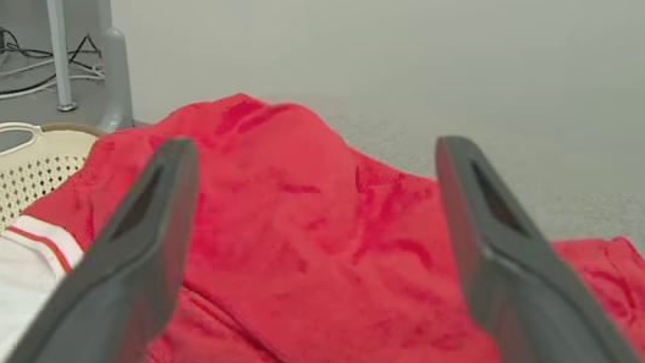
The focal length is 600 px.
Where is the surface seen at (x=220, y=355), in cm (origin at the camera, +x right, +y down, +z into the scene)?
(-3.9, 6.7, 24.5)

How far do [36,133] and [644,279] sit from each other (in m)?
0.796

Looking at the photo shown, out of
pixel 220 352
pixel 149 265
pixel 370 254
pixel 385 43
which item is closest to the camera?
pixel 149 265

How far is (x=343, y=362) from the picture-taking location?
9.58 inches

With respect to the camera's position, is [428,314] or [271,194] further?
[271,194]

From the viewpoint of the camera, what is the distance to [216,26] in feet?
2.850

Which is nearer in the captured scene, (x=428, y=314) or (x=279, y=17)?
(x=428, y=314)

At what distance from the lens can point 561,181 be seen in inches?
16.02

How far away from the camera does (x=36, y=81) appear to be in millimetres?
1312

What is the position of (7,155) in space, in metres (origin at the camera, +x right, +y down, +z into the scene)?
(-0.427, -0.036, 0.825)

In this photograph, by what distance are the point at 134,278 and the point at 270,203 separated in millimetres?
228

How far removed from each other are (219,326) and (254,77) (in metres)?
0.678

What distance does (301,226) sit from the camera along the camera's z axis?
0.294 meters

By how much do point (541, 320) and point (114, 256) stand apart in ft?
0.169

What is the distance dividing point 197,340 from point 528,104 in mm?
635

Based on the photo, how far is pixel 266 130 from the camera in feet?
1.159

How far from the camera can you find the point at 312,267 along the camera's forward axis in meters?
0.269

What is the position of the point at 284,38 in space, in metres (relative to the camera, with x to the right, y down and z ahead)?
(-0.052, -0.205, 0.842)

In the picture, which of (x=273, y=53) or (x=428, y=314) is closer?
(x=428, y=314)

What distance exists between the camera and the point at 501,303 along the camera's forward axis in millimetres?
78

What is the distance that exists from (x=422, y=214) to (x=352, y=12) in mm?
538

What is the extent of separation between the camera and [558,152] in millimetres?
450

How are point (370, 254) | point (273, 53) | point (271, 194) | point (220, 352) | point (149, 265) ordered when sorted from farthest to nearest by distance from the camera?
point (273, 53), point (271, 194), point (370, 254), point (220, 352), point (149, 265)
